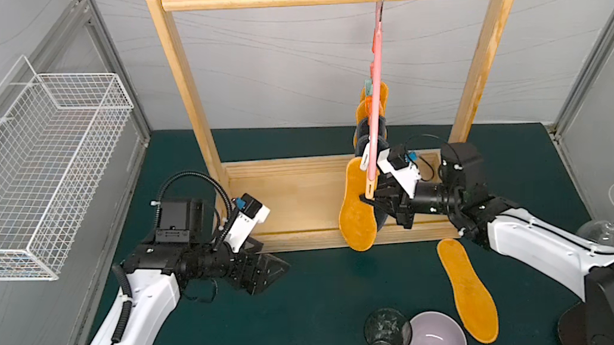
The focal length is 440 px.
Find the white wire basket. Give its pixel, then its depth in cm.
(52, 139), 77.6 cm
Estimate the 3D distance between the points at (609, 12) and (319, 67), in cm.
69.0
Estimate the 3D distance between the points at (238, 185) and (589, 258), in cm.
81.3
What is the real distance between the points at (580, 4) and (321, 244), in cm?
79.6
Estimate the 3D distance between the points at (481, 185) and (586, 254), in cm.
20.7
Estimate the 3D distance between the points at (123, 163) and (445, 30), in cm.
91.0
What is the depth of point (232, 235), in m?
0.721
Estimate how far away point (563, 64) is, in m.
1.124
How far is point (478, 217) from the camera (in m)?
0.665
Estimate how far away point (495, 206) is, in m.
0.683
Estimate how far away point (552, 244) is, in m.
0.564
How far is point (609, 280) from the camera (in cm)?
47.5
